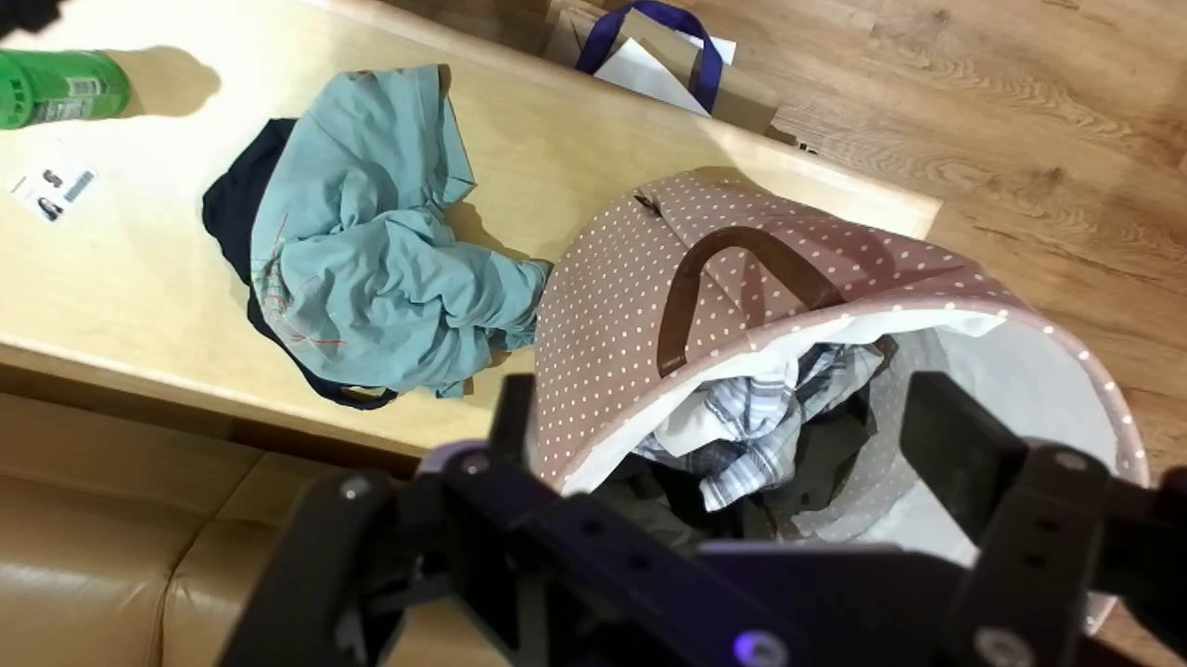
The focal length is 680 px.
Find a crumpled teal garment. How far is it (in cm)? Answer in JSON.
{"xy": [372, 269], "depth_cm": 69.3}
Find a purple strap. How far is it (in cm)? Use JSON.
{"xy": [709, 70], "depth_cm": 94.4}
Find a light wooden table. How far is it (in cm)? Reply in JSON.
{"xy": [556, 166], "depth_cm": 76.4}
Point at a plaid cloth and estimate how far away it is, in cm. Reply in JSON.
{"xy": [769, 453], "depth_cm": 58.6}
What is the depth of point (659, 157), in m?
0.77
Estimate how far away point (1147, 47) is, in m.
1.22
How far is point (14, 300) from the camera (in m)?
0.79
